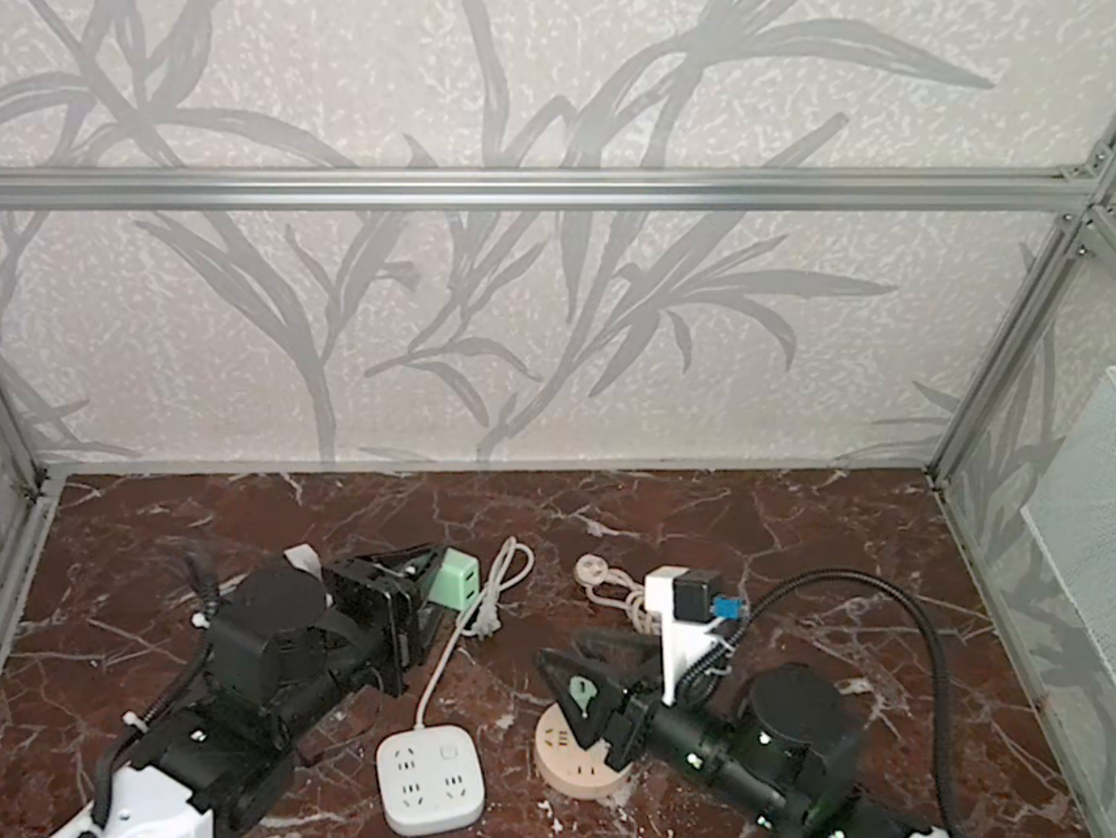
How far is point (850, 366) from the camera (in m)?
1.176
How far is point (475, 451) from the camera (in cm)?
127.5
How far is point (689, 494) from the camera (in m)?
1.225
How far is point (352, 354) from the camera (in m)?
1.149
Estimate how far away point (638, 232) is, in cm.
103.7
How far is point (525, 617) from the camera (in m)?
1.097
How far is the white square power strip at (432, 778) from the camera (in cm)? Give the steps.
Edge pixels: (422, 726), (441, 830)
Real size: about 10.3 cm
Size in pixels = sqrt((441 - 422)^2 + (830 - 726)^2) = 106 px
Focal length: about 960 px
Distance from the camera = focal length * real size / size in pixels = 960 * 10.3 / 106 = 93.3 cm
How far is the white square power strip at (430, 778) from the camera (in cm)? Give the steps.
Edge pixels: (378, 788), (481, 769)
Real size: about 10.1 cm
Size in pixels = sqrt((481 - 378)^2 + (788 - 769)^2) = 105 px
Distance from the camera = focal length * real size / size in pixels = 960 * 10.1 / 105 = 92.3 cm
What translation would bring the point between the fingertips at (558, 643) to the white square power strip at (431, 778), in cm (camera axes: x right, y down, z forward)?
-10.2, 14.8, 18.1
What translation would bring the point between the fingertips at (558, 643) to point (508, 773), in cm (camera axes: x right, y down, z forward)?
-2.5, 15.0, 21.6
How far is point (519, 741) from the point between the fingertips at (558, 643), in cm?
27.0
